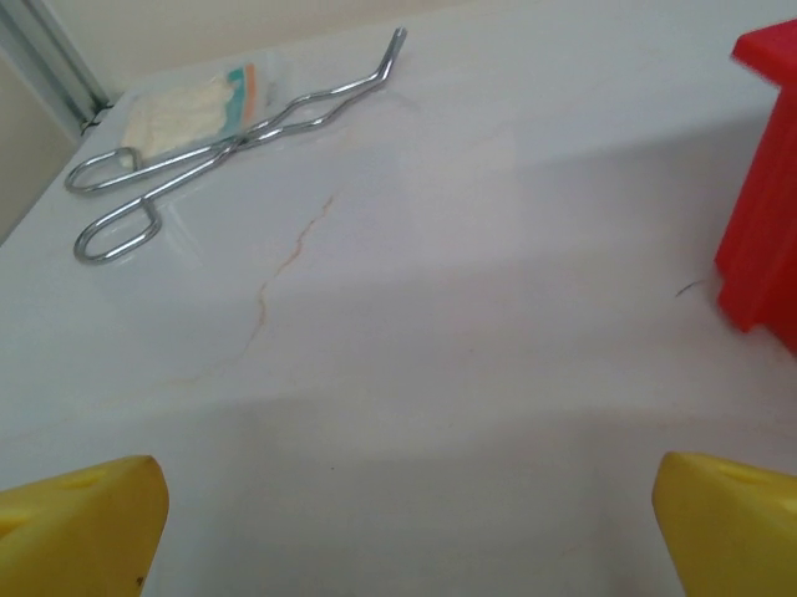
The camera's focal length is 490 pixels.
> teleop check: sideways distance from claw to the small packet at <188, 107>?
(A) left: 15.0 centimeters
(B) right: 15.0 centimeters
A
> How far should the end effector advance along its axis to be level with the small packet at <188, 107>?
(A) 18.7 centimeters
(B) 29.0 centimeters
B
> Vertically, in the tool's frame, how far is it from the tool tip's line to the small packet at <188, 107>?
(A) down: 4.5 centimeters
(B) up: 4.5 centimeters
B
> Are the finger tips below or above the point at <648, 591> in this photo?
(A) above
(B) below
A
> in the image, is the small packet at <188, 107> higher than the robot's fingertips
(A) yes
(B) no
A
